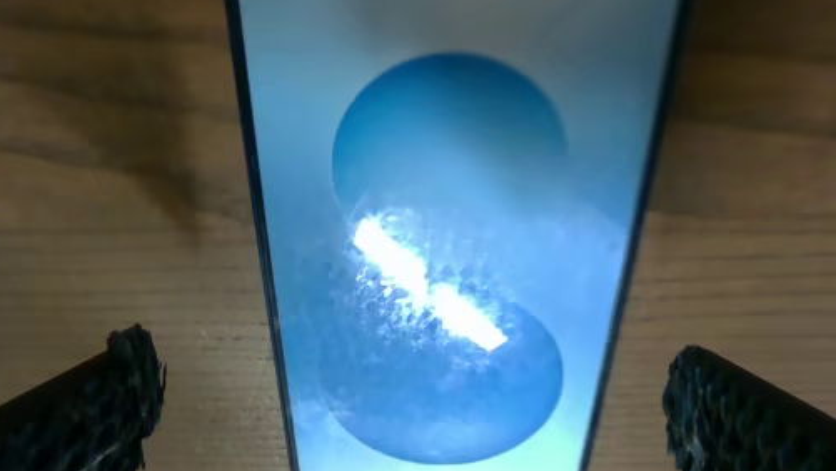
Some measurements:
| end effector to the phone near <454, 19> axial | 24 mm |
